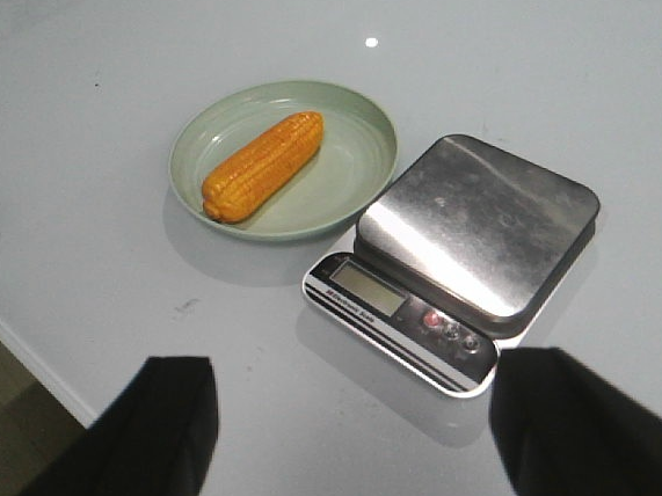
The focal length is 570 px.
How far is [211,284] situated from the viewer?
43.9 cm

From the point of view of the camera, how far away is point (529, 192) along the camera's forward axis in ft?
1.386

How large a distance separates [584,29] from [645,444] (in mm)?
651

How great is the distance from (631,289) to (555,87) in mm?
242

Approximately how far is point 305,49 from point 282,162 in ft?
0.747

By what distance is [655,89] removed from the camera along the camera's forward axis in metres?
0.549

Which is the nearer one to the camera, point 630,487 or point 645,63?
point 630,487

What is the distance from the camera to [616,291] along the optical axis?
409 mm

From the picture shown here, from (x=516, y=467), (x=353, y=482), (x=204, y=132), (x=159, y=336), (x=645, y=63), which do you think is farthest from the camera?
(x=645, y=63)

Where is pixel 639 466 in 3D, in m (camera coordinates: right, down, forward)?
(0.041, 0.029, 0.076)

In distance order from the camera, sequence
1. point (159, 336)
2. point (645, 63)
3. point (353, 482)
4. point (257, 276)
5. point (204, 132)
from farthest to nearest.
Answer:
point (645, 63), point (204, 132), point (257, 276), point (159, 336), point (353, 482)

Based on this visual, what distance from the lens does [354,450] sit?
1.159ft

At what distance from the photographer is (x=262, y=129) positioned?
1.767ft

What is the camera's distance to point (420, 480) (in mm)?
340

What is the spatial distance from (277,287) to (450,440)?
164 millimetres

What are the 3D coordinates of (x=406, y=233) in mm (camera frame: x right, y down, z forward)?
(54, -10, 407)

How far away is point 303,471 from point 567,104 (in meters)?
0.413

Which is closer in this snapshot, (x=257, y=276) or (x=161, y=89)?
(x=257, y=276)

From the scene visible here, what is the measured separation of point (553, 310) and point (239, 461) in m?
0.235

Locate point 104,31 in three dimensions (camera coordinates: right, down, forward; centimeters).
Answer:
(-26.9, -25.8, 68.7)

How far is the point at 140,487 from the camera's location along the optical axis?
0.083 m

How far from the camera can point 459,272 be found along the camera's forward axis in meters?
0.383

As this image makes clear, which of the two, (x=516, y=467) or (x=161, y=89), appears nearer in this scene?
(x=516, y=467)
